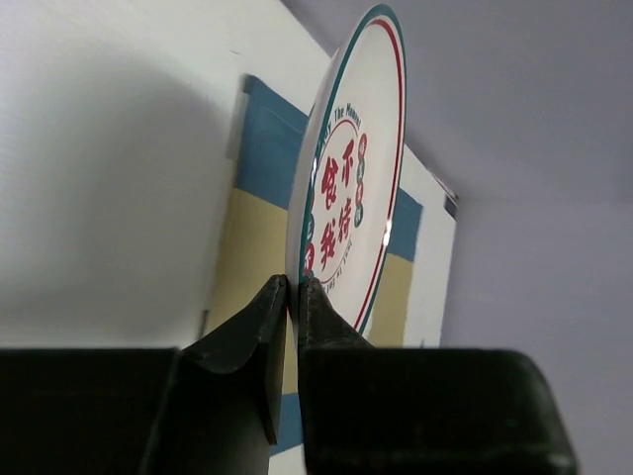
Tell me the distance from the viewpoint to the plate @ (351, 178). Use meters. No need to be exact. 0.22 meters.
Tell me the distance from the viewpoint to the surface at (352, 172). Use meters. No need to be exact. 0.21 meters.
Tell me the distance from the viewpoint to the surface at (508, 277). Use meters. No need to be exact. 0.91 meters.
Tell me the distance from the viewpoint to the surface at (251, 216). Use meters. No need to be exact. 0.37 meters.
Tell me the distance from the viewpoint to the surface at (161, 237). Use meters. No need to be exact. 0.30 meters.
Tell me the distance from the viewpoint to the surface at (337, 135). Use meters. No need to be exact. 0.19 meters.
